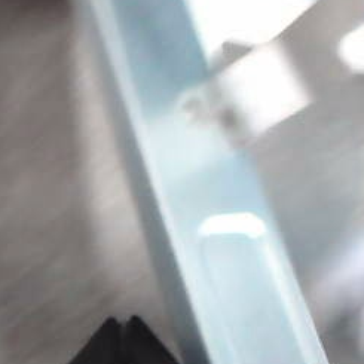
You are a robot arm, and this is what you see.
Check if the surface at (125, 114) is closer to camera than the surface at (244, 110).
yes
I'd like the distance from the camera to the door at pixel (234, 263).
Approximately 15.7 cm.
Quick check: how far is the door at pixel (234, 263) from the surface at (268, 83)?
Somewhere around 4.8 cm.
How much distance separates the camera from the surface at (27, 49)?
Looks like 18.0 cm.
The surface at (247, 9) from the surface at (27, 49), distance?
Somewhere around 6.8 cm.
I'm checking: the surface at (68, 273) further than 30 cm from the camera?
no
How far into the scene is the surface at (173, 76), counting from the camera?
I'd estimate 16.3 cm.
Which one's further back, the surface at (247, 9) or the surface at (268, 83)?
That's the surface at (247, 9).
